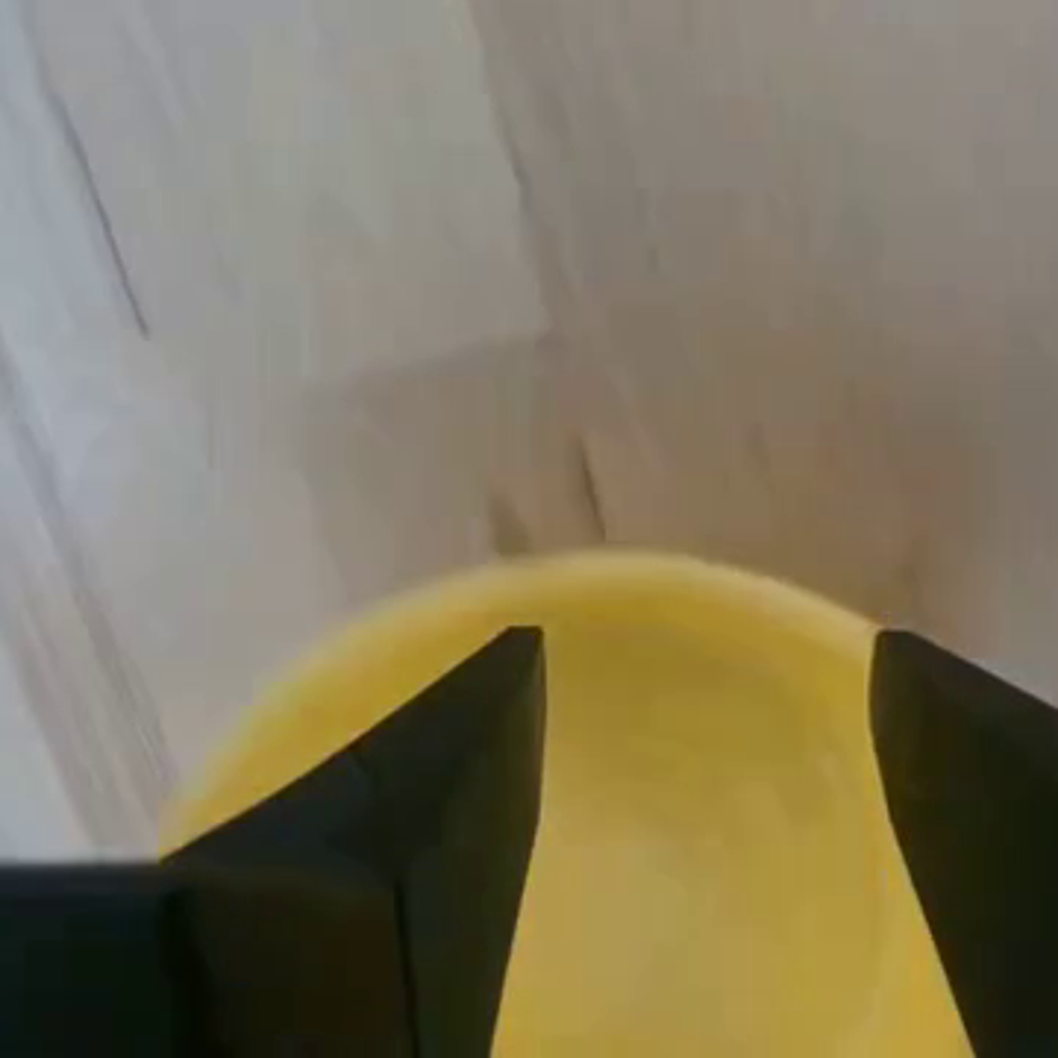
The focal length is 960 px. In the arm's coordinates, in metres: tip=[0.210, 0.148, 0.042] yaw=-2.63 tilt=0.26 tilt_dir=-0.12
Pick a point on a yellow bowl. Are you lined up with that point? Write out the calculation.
Yellow bowl: at (736, 689)
Going straight down, the gripper lands at: (751, 601)
Error right in the image ≈ -0.002 m
Error up in the image ≈ -0.015 m
Image right, in the arm's axes = (cos(yaw), sin(yaw)) = (cos(-2.63), sin(-2.63)) = (-0.872, -0.490)
Image up, in the arm's axes = (-sin(yaw), cos(yaw)) = (0.490, -0.872)
Move = error right * image right + error up * image up = -0.002 * (-0.872, -0.490) + (-0.015) * (0.490, -0.872) = (-0.006, 0.014) m
Target = tip + move = (0.210, 0.148) + (-0.006, 0.014) = (0.204, 0.162) m
Length of the move = sqrt((-0.006)^2 + 0.014^2) = 0.015 m
Lined up (within 0.02 m)? 0.015 < 0.02, so yes
